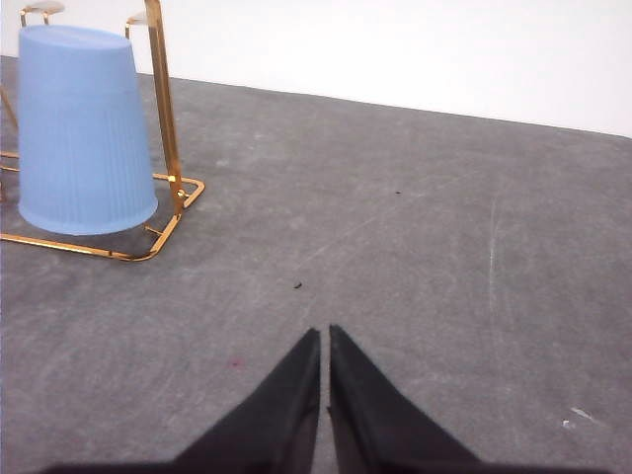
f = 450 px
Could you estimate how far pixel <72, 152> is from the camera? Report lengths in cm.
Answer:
25.4 cm.
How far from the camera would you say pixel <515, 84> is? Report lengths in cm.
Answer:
64.6 cm.
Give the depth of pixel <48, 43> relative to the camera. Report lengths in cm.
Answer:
23.0 cm.
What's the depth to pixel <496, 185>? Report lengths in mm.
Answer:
487 mm.
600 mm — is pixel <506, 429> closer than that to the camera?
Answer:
Yep.
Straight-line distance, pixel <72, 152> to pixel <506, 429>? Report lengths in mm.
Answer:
281 mm.
